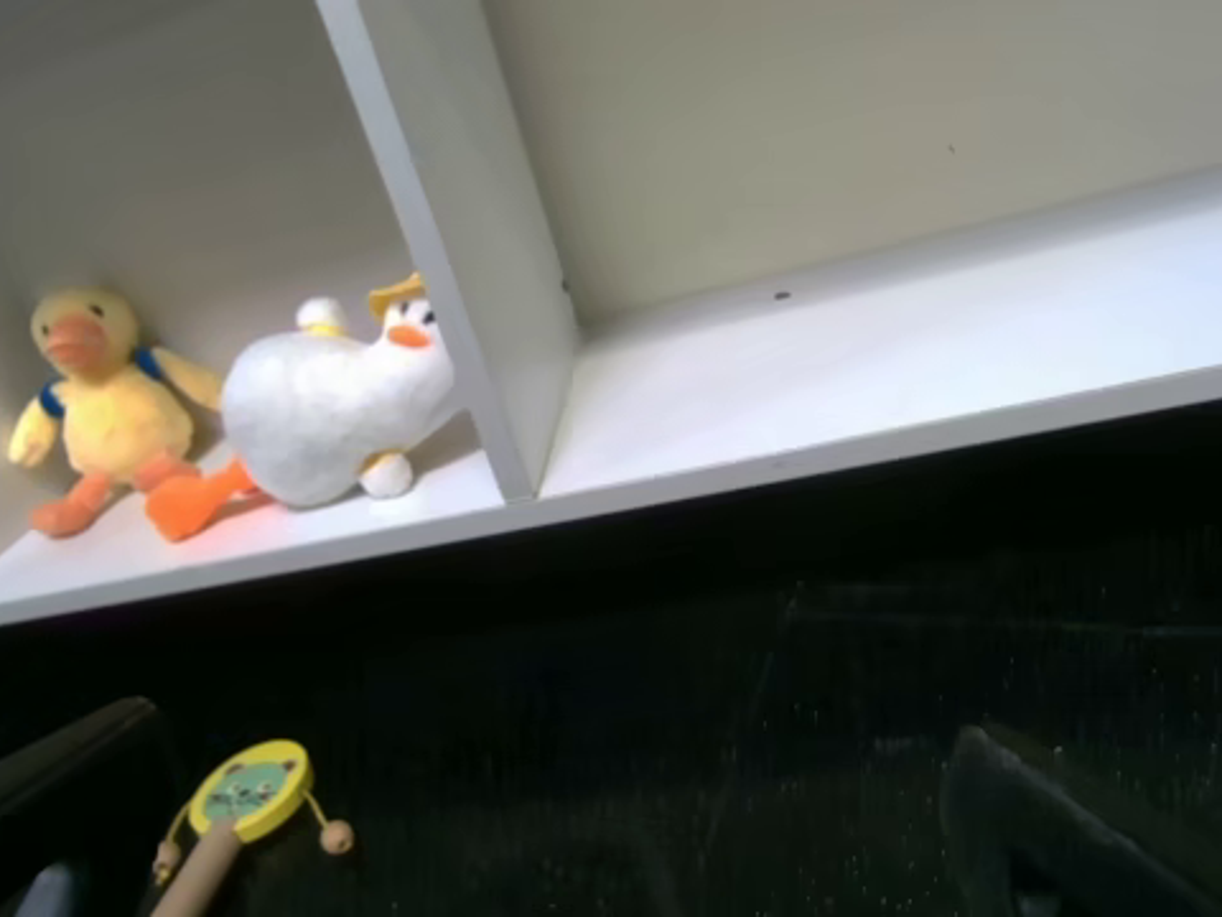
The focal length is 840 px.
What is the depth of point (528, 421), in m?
0.34
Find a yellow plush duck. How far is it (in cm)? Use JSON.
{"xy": [128, 429], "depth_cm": 44.5}
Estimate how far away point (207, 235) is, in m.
0.46
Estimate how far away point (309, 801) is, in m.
0.33
